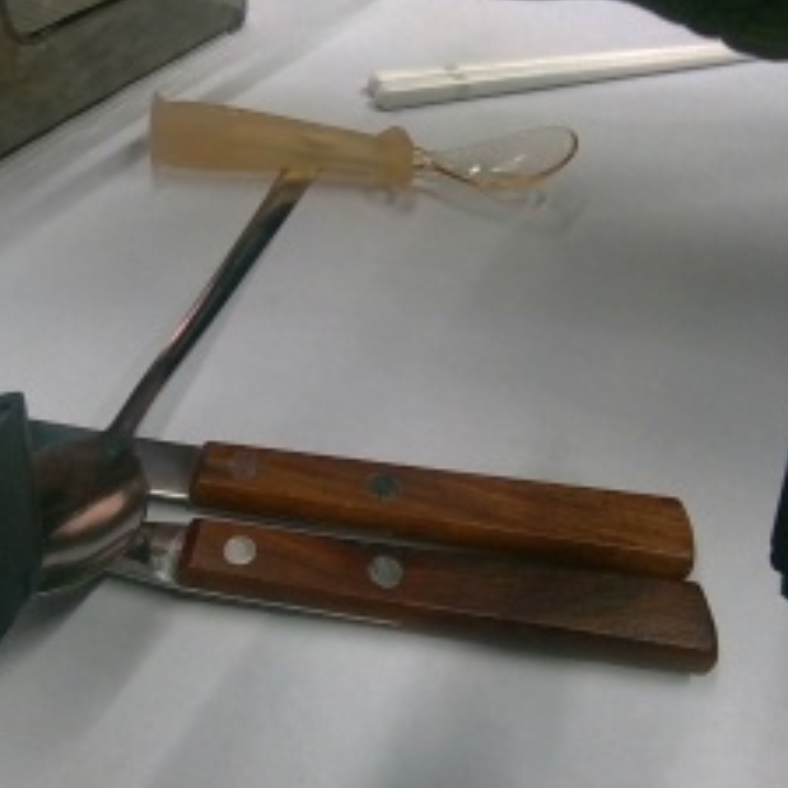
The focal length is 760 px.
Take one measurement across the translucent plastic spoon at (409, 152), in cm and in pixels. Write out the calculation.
Actual span ≈ 13.6 cm
Edges: (150, 134), (566, 163)
Span in pixels = √((566 - 150)² + (163 - 134)²) = 417 px
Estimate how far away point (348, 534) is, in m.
0.148
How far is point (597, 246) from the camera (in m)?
0.227
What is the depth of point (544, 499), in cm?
15.0
